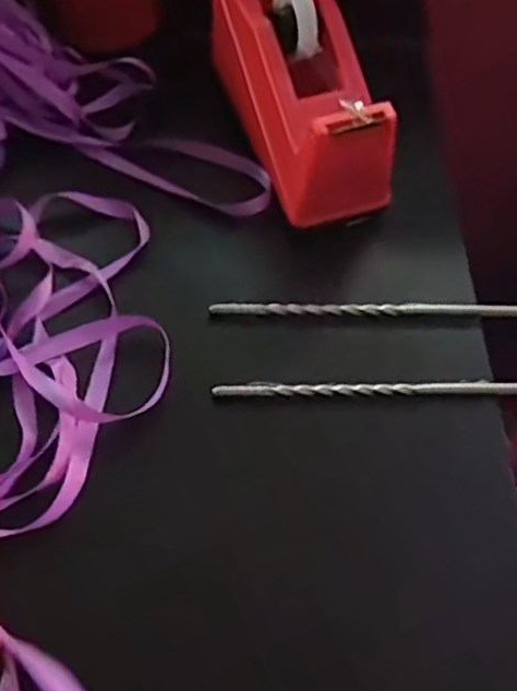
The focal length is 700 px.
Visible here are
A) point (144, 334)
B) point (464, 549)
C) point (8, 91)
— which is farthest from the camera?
point (8, 91)

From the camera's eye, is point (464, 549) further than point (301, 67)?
No

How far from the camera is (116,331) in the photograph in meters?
0.36

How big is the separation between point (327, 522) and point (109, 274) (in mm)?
176

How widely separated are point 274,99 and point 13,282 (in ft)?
0.58

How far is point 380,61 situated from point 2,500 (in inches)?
17.31

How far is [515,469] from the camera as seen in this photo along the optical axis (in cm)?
74.0

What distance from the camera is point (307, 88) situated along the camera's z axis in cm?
40.2

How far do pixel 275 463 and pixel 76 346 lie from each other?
11.8 centimetres

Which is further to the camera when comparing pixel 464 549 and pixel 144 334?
pixel 144 334

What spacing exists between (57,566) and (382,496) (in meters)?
0.17

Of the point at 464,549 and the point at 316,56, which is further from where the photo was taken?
the point at 316,56

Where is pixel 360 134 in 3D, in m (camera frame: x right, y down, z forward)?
(0.051, -0.105, 0.372)

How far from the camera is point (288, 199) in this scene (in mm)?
405

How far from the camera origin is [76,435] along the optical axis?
0.33m

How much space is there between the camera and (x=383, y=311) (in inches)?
15.02

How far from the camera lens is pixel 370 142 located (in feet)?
1.24

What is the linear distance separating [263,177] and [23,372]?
18.3 cm

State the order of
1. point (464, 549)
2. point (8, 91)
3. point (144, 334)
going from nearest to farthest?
point (464, 549) < point (144, 334) < point (8, 91)

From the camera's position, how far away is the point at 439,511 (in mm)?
343

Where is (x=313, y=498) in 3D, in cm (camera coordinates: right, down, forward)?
(2.8, 7.9, 35.8)

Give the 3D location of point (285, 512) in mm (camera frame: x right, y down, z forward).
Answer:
(14, 87, 358)

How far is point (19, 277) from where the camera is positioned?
0.40 meters
